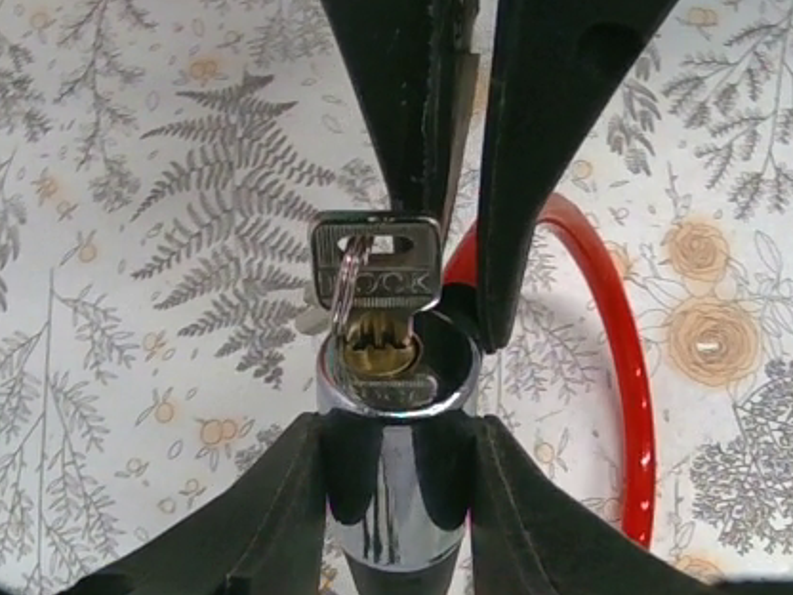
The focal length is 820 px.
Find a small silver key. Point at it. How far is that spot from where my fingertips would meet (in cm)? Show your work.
Where the fingertips would meet: pixel (401, 428), depth ≈ 14.9 cm
Small silver key: pixel (395, 279), depth ≈ 12.3 cm
Ahead = object depth − fingertip depth = 12.3 − 14.9 = -2.6 cm
Right of the fingertips ≈ -0.1 cm
Down from the fingertips ≈ -2.6 cm
Distance = √(ahead² + right² + down²) = √((-2.6)² + (-0.1)² + (-2.6)²) = 3.7 cm
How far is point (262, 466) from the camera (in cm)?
11.5
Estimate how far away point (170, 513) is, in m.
0.356
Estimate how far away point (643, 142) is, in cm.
38.2
